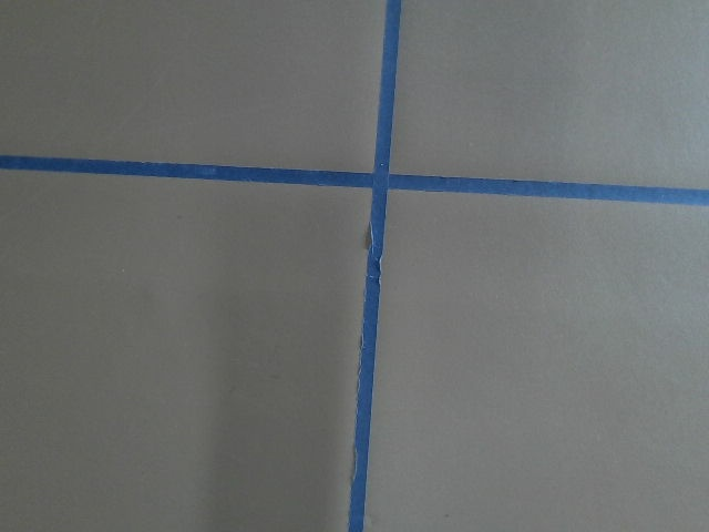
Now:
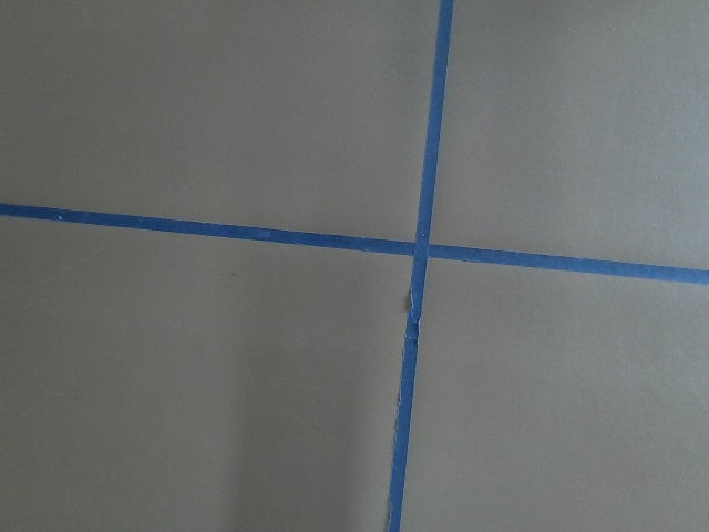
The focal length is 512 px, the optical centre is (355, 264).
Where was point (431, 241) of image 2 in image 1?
[391, 170]
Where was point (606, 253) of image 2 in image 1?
[582, 175]
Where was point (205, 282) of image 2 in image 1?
[149, 226]
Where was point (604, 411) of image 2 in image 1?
[581, 346]
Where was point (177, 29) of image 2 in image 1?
out of view
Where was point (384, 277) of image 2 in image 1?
[342, 213]
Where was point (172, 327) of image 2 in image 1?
[117, 277]
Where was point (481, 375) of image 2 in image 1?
[448, 313]
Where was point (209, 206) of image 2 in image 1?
[149, 144]
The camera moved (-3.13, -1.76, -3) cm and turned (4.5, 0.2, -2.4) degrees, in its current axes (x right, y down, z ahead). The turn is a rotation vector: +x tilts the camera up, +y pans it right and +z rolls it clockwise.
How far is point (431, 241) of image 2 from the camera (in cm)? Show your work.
In image 1: (391, 170)
Lens distortion: small
Without the rotation = (391, 170) rotated by (-4.5, -0.2, 2.4) degrees = (392, 213)
Shift in x = 392 − 431 = -39 px
Pixels from centre = 392 − 355 = 37 px
Depth = (focal length × move right − pixels from centre × move ahead) / shift = (512 × (-3.13) − 37 × (-3)) / (-39) = (-1602.56 − (-111)) / (-39) = -1491.56 / (-39) = 38.2 cm
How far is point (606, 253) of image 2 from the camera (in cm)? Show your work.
In image 1: (582, 175)
Lens distortion: small
Without the rotation = (582, 175) rotated by (-4.5, -0.2, 2.4) degrees = (580, 225)
Shift in y = 225 − 253 = -28 px
Pixels from centre = 225 − 264 = -39 px
Depth = (focal length × move down − pixels from centre × move ahead) / shift = (512 × (-1.76) − (-39) × (-3)) / (-28) = (-901.12 − 117) / (-28) = -1018.12 / (-28) = 36.4 cm
